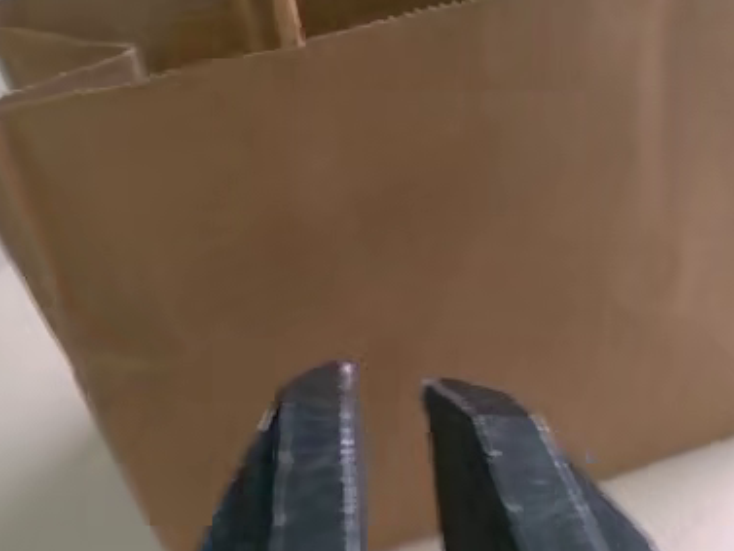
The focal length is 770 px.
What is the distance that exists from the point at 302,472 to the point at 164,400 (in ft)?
0.37

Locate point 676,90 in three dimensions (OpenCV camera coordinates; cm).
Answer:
(6.8, -4.1, 17.4)

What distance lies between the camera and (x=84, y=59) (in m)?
0.15

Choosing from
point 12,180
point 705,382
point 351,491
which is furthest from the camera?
point 705,382

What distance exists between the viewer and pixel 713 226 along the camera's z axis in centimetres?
19.3

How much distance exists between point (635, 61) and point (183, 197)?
10.0cm

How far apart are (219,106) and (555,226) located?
0.08 m

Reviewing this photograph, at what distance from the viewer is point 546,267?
0.603ft

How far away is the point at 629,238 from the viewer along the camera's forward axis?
187mm

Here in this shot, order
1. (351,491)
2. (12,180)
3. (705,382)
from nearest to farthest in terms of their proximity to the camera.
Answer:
(351,491) → (12,180) → (705,382)

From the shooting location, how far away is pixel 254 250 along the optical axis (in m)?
0.16

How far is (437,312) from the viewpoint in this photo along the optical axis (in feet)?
0.59

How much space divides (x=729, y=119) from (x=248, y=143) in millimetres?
111

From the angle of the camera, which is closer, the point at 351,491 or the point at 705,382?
the point at 351,491

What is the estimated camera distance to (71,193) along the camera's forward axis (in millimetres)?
150

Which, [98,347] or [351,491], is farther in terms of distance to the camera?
[98,347]

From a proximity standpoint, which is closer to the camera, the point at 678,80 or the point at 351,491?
the point at 351,491

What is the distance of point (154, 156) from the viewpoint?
151 millimetres

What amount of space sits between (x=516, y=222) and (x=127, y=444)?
105 millimetres

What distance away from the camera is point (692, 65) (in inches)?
6.82

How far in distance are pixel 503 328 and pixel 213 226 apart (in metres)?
0.07

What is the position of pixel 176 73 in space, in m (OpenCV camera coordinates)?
(-0.037, -0.039, 0.147)

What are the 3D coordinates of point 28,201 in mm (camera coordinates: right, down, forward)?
(-67, -15, 149)
